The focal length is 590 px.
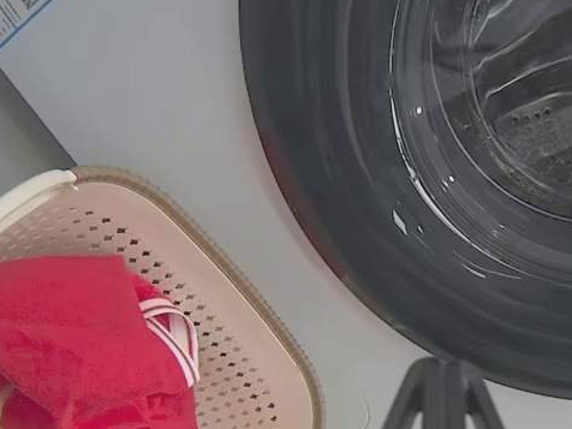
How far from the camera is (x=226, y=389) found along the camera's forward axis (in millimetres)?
521

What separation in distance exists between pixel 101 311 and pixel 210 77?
0.18 metres

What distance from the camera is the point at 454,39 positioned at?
1.310 ft

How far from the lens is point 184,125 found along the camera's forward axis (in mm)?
486

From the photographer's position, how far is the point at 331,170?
411mm

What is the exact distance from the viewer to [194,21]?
1.453 feet

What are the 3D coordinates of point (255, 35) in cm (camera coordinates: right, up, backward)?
(-1.6, 10.9, -39.4)

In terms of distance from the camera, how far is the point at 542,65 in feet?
1.26

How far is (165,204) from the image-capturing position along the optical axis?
0.46m

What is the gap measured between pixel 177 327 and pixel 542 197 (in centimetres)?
30.6

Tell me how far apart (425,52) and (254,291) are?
0.745 ft

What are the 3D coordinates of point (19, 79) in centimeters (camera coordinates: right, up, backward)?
(-19.8, 10.1, -53.3)

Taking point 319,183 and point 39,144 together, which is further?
point 39,144

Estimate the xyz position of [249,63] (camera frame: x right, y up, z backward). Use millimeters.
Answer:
(-20, 95, -407)

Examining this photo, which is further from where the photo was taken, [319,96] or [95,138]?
[95,138]

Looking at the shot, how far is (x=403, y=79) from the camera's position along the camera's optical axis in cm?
41.0

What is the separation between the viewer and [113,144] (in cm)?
52.5

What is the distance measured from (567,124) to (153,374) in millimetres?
324

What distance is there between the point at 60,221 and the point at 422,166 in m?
0.25

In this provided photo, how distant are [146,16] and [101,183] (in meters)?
0.12
